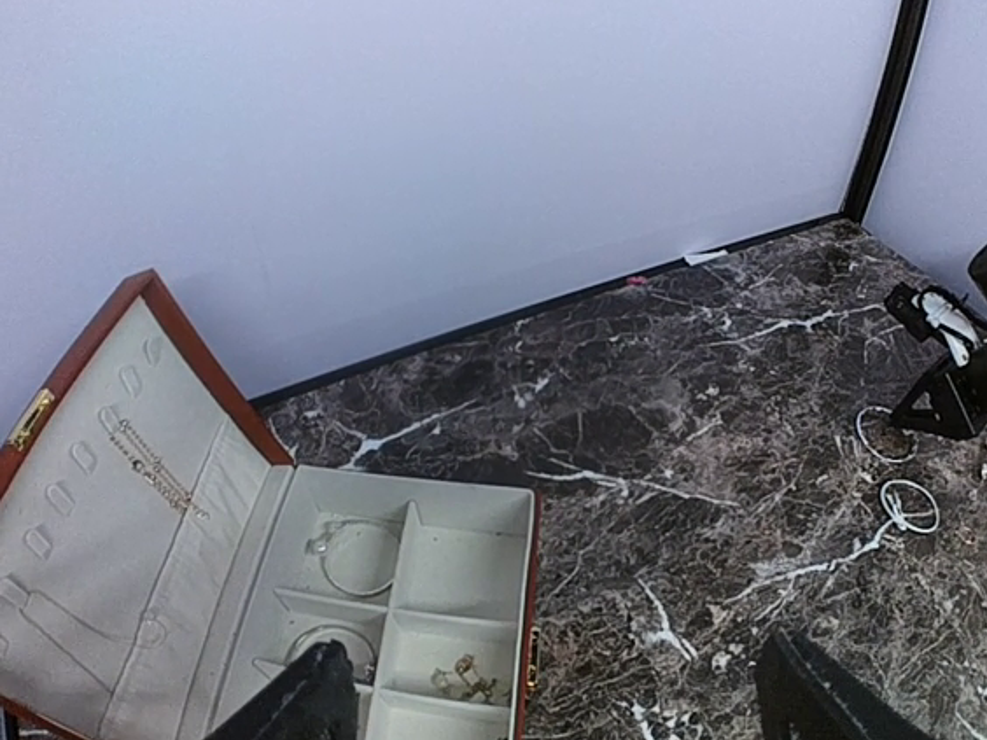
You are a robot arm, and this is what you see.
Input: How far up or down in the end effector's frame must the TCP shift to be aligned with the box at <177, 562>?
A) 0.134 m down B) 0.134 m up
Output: A
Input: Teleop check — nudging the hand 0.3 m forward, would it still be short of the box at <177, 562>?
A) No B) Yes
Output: A
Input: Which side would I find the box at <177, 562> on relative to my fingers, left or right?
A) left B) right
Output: A
